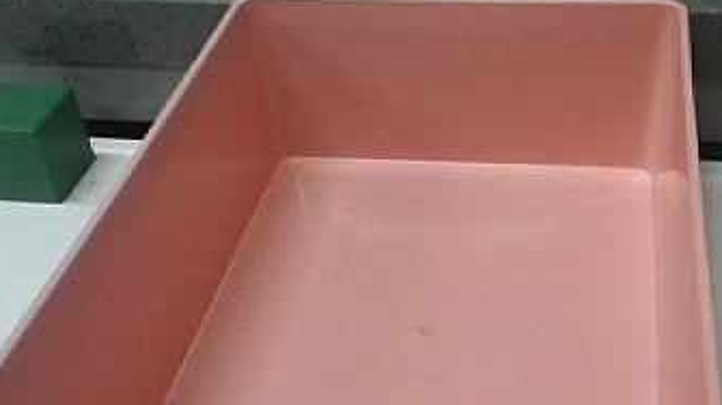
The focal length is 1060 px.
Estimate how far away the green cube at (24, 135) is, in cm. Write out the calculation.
Physical size ≈ 6.5 cm
Edges: (24, 85), (24, 199)
Size in pixels = 199 − 85 = 114 px
Distance = focal length × physical size ÷ size in pixels = 1060 × 6.5 ÷ 114 = 60.4 cm
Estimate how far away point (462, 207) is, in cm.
58.4
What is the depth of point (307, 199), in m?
0.596
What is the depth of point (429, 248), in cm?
55.8
